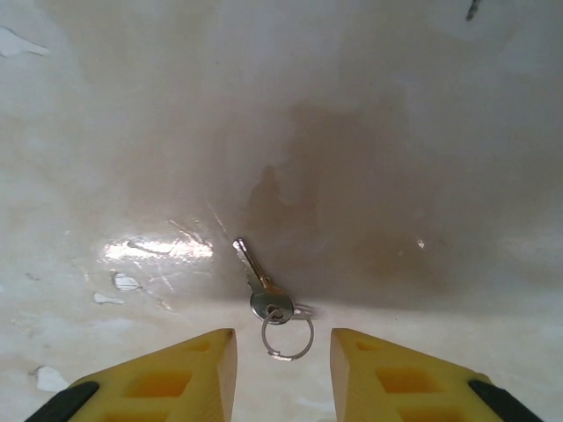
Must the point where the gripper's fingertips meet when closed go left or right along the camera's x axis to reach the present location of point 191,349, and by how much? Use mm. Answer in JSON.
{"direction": "left", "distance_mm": 21}

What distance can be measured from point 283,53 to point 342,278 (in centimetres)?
6.4

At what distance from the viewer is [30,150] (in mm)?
97

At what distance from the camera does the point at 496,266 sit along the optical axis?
0.321 feet

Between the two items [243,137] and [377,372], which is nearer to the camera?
[377,372]

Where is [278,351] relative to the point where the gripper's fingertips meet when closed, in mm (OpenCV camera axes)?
(-2, 10, 21)

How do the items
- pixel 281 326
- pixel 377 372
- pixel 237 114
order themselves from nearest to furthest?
pixel 377 372, pixel 237 114, pixel 281 326

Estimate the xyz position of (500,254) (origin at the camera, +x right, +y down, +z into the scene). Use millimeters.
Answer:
(61, 11, 97)

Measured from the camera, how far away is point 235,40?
0.273ft

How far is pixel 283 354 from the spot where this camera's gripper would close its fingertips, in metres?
0.024

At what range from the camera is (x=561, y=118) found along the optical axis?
8.3cm

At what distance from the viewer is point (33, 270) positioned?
111mm

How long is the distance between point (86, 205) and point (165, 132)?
0.034 m

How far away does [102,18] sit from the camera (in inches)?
3.29

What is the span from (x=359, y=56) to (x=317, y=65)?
10 mm

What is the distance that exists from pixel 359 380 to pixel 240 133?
0.210ft

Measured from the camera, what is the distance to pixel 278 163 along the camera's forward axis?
0.304ft

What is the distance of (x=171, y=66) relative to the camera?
86 mm

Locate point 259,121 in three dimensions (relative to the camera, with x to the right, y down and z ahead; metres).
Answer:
(-0.006, -0.024, 0.089)

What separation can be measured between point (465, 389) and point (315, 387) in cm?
6.7

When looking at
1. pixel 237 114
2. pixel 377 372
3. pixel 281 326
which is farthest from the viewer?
pixel 281 326

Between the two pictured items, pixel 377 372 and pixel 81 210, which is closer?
pixel 377 372

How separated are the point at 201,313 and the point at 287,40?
8.4 cm

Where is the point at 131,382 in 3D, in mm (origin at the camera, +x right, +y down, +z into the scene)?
(-28, 31, 64)

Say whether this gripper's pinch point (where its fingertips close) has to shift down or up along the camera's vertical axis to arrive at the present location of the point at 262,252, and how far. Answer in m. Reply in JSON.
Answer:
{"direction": "up", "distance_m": 0.024}

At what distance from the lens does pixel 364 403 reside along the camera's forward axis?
6.1 cm
